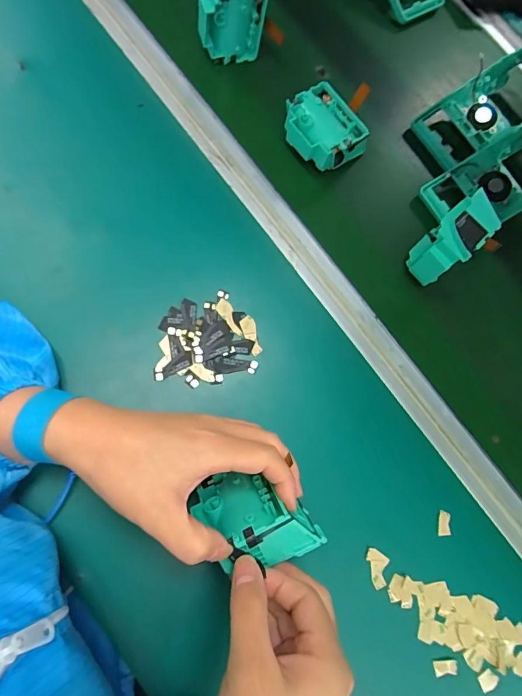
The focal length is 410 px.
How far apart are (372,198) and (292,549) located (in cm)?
35.7

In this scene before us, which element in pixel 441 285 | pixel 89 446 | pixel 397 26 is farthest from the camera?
pixel 397 26

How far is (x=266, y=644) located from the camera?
0.219 m

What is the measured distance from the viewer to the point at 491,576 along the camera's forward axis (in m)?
0.355

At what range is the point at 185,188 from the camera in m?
0.406

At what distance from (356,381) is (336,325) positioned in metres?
0.056

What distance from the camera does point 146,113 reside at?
42.0cm

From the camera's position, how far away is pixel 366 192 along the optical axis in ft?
1.465

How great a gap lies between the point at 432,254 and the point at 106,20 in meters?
0.416

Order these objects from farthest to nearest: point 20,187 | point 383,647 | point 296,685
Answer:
point 20,187
point 383,647
point 296,685

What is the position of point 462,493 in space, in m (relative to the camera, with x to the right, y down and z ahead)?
(0.182, 0.131, 0.370)

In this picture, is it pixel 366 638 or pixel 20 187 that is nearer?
pixel 366 638

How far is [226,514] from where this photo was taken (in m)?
0.289

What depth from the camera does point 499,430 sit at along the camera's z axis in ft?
1.305

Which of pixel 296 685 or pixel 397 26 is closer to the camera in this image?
pixel 296 685

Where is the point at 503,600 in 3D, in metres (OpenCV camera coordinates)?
(0.207, 0.216, 0.351)

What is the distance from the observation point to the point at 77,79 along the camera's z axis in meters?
0.413

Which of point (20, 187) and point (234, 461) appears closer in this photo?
point (234, 461)

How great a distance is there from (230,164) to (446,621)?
18.09 inches

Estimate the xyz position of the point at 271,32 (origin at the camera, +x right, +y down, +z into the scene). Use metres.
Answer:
(0.012, -0.339, 0.442)

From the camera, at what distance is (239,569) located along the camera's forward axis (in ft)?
0.833

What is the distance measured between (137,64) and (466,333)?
43.9 cm

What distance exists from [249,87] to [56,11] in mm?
206
